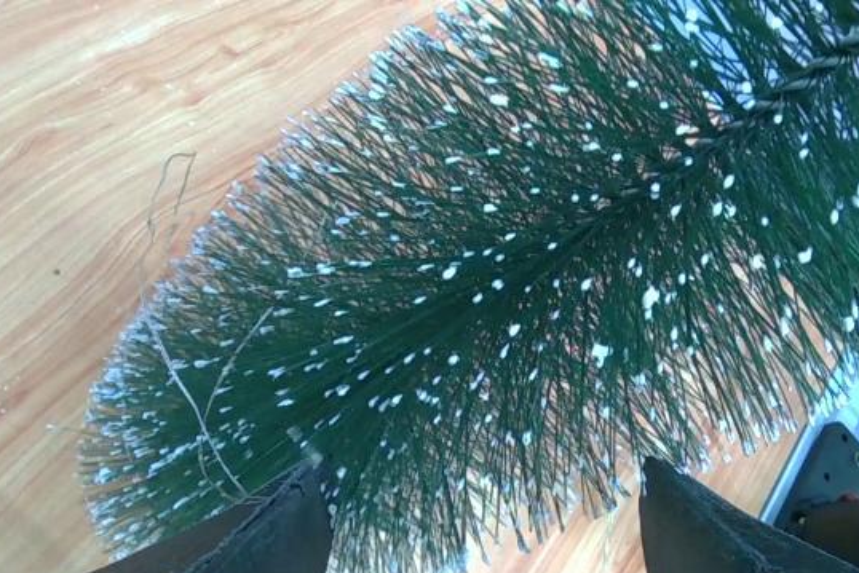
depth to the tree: 15.4 cm
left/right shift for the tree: 3.4 cm right
